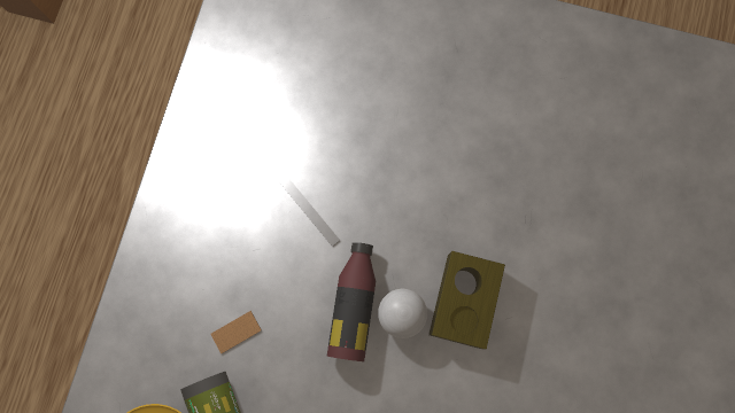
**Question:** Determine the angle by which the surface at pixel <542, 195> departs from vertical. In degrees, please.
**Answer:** 90

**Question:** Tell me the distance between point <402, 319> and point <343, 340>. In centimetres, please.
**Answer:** 8.3

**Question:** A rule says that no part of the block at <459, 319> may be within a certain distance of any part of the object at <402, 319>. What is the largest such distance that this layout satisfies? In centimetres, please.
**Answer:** 1.0

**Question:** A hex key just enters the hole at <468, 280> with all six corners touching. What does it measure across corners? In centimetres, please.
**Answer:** 3.7

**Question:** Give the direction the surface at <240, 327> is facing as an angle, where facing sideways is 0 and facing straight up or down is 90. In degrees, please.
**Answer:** 90

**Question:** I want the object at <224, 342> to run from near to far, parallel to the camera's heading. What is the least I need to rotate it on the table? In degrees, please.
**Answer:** 59

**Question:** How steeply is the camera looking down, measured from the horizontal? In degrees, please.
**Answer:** 79

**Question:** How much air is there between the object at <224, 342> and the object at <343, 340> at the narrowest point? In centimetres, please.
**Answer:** 9.9

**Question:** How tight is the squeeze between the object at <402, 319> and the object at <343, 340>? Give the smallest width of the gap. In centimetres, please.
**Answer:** 0.9

